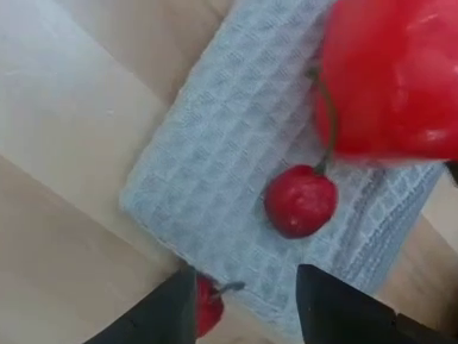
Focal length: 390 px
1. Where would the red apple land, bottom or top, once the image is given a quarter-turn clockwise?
bottom
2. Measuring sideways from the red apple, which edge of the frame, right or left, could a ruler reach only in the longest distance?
left
